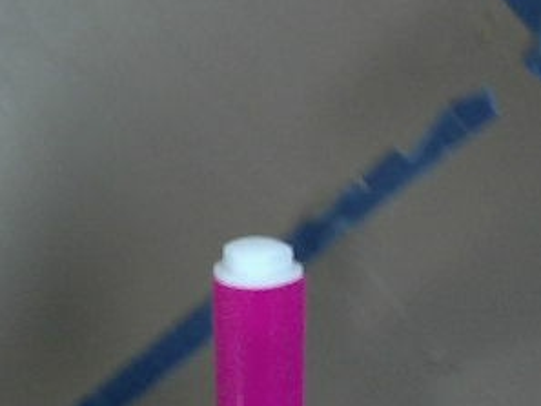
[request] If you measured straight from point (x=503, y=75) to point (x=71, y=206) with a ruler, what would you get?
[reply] 112mm
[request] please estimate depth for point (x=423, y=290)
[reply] 222mm
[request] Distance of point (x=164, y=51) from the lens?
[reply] 206mm
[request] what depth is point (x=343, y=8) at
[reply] 205mm
